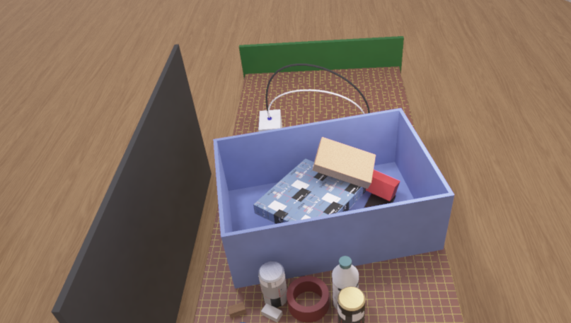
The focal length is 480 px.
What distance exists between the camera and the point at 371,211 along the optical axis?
1.219 metres

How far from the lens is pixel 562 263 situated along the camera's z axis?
2.030 m

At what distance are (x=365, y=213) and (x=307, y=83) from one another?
1005 millimetres

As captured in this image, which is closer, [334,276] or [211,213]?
[334,276]

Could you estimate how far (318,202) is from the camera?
1389mm

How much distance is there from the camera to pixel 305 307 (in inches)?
47.91

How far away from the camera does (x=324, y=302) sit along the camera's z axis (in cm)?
122.1

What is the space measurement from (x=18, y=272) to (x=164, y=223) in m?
0.894

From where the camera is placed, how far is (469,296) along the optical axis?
195.0cm

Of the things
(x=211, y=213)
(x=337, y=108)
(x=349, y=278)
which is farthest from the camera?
(x=211, y=213)

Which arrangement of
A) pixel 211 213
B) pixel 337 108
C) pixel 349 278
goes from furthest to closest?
pixel 211 213, pixel 337 108, pixel 349 278

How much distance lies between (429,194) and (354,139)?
317 millimetres

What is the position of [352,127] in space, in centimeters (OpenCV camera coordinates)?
(21.2, -10.8, 153.6)

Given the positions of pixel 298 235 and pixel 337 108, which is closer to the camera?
pixel 298 235

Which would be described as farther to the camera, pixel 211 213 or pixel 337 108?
pixel 211 213

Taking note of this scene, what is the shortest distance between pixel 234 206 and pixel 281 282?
1.360 ft

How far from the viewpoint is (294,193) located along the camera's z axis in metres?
1.429

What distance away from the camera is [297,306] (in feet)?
4.003

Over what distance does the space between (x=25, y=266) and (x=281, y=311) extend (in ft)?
5.205

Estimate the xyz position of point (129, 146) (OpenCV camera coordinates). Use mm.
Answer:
(-517, -49, 1604)

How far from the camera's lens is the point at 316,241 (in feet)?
4.131

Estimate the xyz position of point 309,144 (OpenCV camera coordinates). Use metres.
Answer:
(0.078, -0.055, 1.553)

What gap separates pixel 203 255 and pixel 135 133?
31.08 inches
